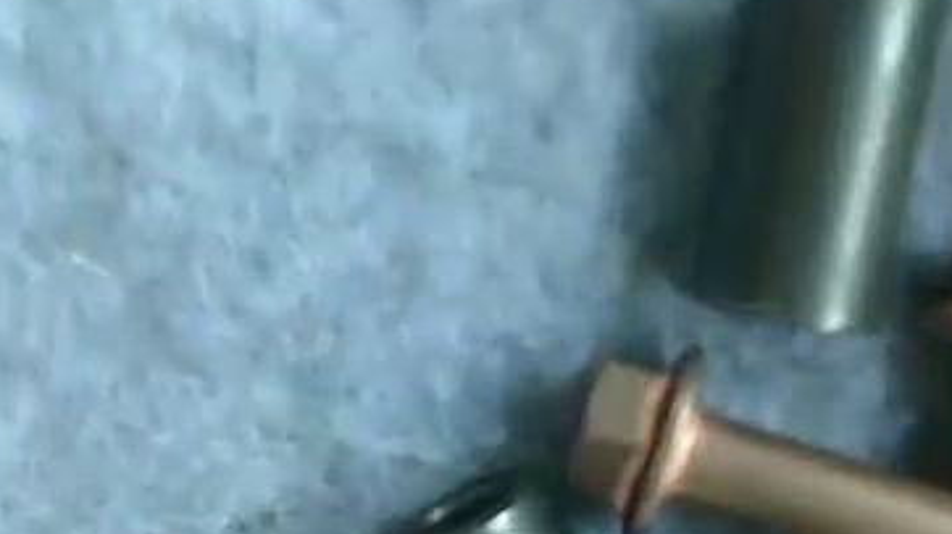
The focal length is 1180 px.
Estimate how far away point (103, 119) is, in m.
0.11
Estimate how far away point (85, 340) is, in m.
0.12
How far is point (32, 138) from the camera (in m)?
0.11
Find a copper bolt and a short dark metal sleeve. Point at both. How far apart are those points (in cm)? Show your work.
Copper bolt: pixel (648, 448), depth: about 11.0 cm
Short dark metal sleeve: pixel (840, 17), depth: about 10.2 cm
Gap in the image plane: about 4.0 cm
Depth gap = 11.0 - 10.2 = 0.8 cm
Total distance = sqrt(gap in the image plane^2 + depth gap^2) = sqrt(4.0^2 + 0.8^2) = 4.1 cm
